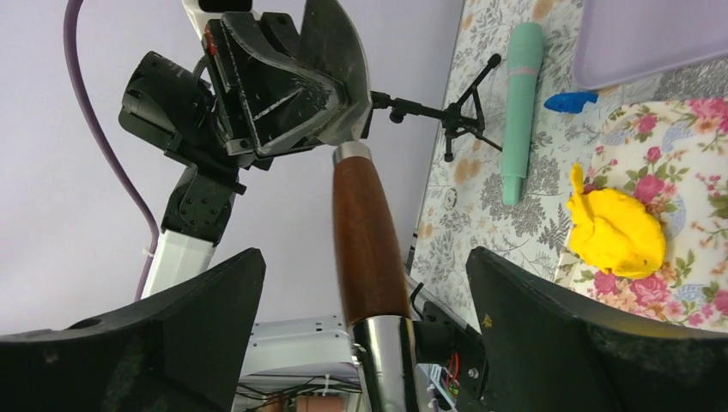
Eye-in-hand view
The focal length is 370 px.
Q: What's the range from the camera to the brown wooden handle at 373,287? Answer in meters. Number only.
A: 0.122
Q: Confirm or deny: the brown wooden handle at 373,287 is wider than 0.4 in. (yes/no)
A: Yes
